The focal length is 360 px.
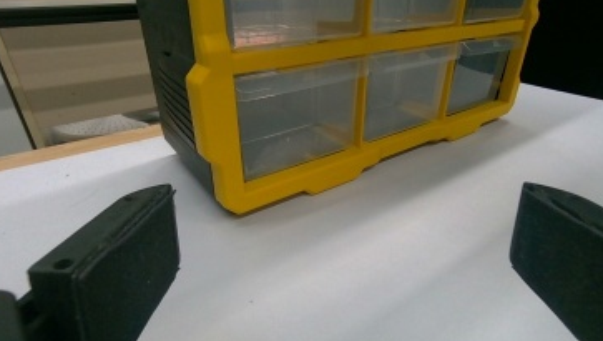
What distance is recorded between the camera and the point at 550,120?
17.88 inches

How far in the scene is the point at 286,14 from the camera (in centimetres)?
23.8

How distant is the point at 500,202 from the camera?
0.970ft

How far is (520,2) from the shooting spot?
390 millimetres

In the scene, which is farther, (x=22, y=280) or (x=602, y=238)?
(x=22, y=280)

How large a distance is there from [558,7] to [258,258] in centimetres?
122.8

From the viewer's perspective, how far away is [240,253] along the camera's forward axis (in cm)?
24.0

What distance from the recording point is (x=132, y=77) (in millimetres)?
1307

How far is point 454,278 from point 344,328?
0.262 feet

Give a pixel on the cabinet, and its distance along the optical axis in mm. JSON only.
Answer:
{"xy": [283, 177], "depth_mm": 280}

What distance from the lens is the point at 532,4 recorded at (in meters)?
0.39

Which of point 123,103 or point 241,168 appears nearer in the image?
point 241,168

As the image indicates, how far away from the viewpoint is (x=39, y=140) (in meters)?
1.19

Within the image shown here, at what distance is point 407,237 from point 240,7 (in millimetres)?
188

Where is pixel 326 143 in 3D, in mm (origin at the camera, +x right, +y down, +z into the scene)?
(21, -22, 306)

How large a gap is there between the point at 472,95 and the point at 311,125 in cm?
23.5

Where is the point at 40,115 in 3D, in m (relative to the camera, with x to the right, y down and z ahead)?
(-0.856, -0.180, 1.178)

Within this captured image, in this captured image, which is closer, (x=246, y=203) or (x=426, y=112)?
(x=246, y=203)
